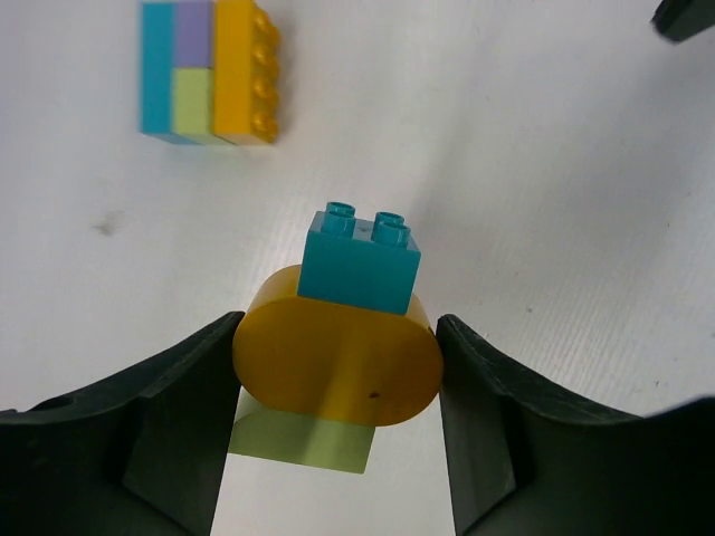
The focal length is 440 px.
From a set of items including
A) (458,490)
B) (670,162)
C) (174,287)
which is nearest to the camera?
(458,490)

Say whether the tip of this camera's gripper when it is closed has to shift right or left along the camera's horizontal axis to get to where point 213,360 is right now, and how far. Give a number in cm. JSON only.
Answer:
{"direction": "left", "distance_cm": 3.1}

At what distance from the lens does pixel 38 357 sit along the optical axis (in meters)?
0.267

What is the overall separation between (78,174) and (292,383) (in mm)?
207

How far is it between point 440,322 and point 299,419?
0.052m

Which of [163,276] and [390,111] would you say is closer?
[390,111]

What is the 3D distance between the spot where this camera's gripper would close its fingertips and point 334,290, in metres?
0.034

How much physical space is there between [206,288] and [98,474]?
7.35 inches

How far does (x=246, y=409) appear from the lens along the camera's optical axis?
0.131m

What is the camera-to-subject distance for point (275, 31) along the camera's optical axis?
218 mm

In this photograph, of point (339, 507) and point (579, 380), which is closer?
point (579, 380)

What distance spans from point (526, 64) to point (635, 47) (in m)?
0.049

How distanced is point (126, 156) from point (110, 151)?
11mm

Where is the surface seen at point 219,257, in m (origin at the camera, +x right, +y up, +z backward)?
(-0.074, 0.010, -0.242)

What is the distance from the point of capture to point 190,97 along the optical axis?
0.204 m

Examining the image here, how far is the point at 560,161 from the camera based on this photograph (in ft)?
0.693

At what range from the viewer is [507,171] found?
215 millimetres

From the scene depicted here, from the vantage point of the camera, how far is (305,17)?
0.221 m

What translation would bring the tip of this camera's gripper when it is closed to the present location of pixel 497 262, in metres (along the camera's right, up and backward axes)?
(0.079, 0.023, -0.072)

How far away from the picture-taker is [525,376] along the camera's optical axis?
0.299ft

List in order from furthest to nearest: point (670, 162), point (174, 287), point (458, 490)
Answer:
point (174, 287), point (670, 162), point (458, 490)

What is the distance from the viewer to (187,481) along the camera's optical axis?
3.86 inches

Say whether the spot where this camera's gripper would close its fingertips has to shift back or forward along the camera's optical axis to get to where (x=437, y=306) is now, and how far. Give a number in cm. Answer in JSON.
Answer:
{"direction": "forward", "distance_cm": 7.8}

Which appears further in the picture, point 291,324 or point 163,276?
point 163,276

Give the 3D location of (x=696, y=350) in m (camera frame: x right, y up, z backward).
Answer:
(0.169, -0.037, -0.212)

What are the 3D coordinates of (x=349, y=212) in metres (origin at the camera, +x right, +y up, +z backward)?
(-0.001, 0.018, -0.127)

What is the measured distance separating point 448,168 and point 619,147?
3.18 inches
